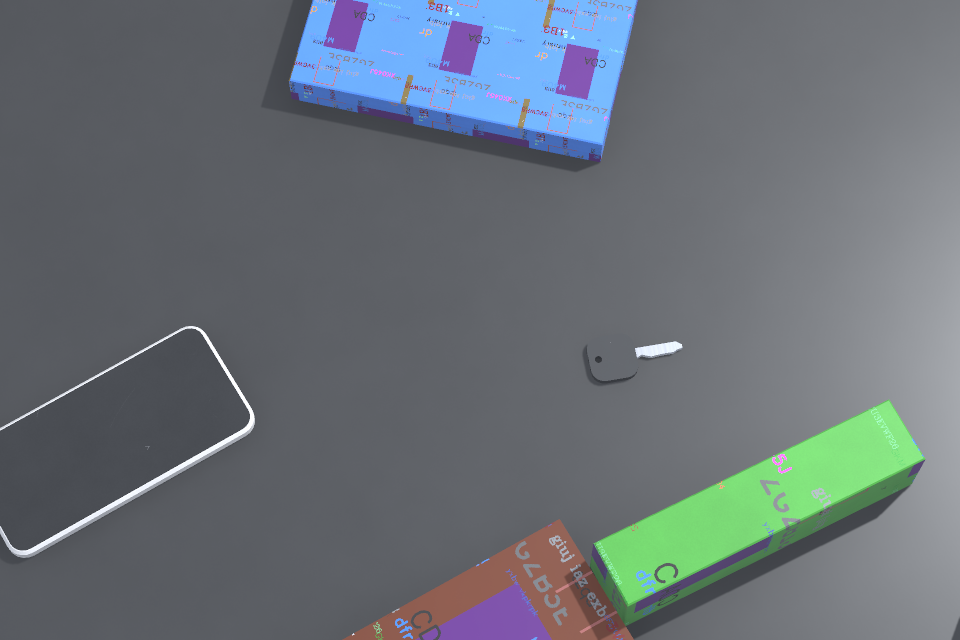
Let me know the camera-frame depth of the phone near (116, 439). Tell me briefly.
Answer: It's 122 cm away.
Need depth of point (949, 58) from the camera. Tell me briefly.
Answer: It's 132 cm away.
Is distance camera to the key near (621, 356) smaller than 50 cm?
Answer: Nope.
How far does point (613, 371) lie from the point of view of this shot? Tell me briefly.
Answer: Roughly 124 cm.
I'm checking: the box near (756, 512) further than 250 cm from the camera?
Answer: Nope.
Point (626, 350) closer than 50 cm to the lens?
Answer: Nope.
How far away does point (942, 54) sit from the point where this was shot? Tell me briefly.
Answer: Depth: 132 cm.
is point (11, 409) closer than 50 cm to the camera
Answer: Nope.
